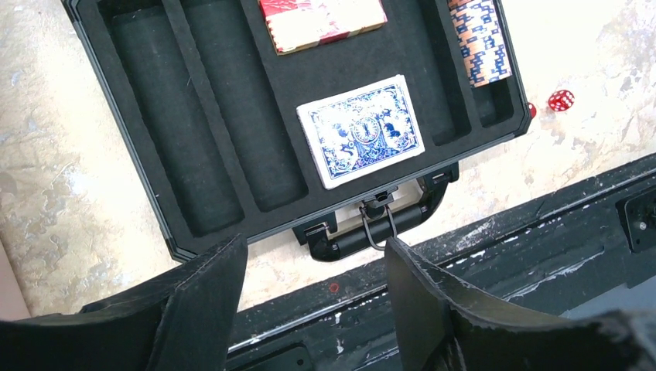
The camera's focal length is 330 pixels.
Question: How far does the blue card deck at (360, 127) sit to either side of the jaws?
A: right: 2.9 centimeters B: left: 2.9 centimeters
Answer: A

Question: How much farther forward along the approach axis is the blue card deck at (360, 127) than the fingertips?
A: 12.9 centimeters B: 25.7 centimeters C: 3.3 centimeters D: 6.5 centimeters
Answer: A

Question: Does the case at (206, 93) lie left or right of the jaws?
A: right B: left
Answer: B

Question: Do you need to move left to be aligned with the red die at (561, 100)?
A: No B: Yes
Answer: A

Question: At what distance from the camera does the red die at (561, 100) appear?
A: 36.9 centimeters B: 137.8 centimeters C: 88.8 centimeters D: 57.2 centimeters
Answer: A

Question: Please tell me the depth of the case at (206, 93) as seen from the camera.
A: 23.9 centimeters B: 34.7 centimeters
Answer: A

